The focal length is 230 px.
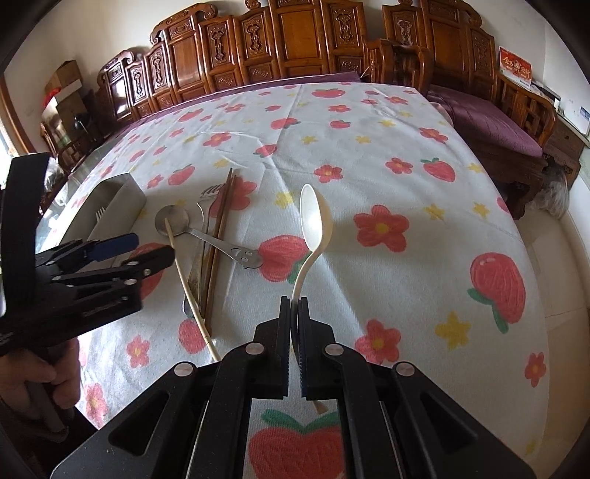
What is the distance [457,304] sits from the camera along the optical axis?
5.90 inches

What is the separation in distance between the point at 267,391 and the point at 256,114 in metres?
0.479

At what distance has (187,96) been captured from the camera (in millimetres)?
1085

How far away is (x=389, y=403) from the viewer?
60mm

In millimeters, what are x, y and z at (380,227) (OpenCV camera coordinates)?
(82, -20, 205)

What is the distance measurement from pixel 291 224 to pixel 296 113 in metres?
0.281

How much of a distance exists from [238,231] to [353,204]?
12.1cm

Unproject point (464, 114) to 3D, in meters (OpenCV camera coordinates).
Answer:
(0.586, -0.464, 0.510)

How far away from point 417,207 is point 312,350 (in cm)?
19.8

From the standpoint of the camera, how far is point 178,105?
3.491 feet

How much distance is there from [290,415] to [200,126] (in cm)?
54.5

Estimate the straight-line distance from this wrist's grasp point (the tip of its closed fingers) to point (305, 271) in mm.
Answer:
28

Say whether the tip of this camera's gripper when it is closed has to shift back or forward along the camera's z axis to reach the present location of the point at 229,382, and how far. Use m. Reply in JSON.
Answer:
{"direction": "back", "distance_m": 0.070}

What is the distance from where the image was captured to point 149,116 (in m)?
1.125

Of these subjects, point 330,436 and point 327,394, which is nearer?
point 327,394

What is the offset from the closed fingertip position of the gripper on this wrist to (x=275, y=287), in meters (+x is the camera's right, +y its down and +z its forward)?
(-0.016, -0.004, 0.057)

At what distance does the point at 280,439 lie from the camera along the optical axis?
4.61 inches

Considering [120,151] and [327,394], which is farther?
[120,151]

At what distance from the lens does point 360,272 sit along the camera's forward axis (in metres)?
0.183

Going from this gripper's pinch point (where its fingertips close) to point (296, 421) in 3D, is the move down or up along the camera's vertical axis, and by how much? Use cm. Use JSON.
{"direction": "down", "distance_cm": 8.3}

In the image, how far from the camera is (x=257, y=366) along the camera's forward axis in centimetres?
7.3

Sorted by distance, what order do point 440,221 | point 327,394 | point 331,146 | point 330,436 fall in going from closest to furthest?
point 327,394
point 330,436
point 440,221
point 331,146

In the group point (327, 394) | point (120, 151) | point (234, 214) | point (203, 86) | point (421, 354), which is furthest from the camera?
point (203, 86)

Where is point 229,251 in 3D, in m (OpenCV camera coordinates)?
(-0.061, 0.002, 0.210)

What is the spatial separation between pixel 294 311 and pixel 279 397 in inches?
2.21

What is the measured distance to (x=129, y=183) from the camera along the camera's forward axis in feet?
0.837

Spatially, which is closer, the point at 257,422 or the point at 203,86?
the point at 257,422
